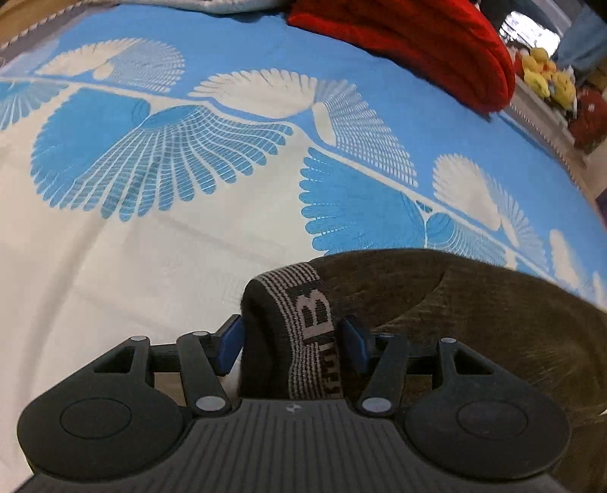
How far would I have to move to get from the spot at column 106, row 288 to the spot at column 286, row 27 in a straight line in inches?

22.9 inches.

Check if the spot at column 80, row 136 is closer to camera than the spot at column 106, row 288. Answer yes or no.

No.

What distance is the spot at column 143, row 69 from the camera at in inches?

10.3 inches.

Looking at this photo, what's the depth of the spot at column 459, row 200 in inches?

11.9 inches.

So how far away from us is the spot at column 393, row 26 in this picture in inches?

16.7 inches.

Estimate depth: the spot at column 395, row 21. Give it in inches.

16.1 inches.

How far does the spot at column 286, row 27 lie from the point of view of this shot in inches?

17.5 inches.

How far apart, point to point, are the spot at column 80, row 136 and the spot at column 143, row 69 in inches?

5.7 inches.

